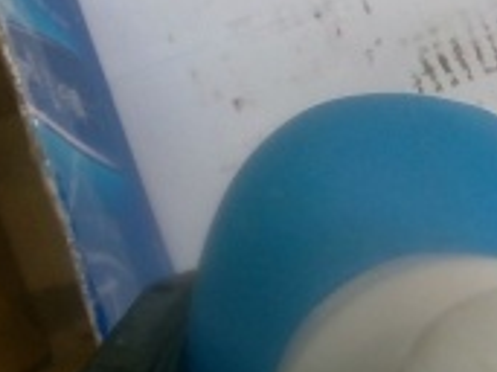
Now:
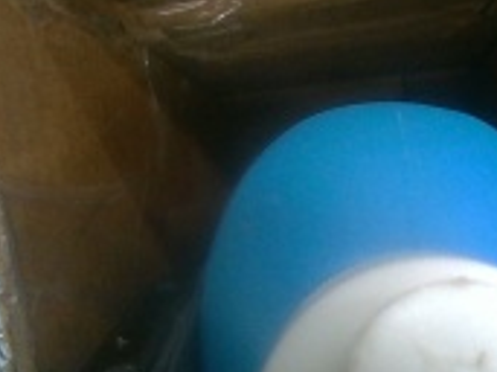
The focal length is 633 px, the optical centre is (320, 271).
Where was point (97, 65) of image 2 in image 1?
out of view
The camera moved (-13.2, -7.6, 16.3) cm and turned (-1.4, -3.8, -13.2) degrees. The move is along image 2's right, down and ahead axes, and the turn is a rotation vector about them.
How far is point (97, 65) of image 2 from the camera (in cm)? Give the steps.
Match in image 1: out of view, so can't triangulate
Estimated depth: about 11.9 cm
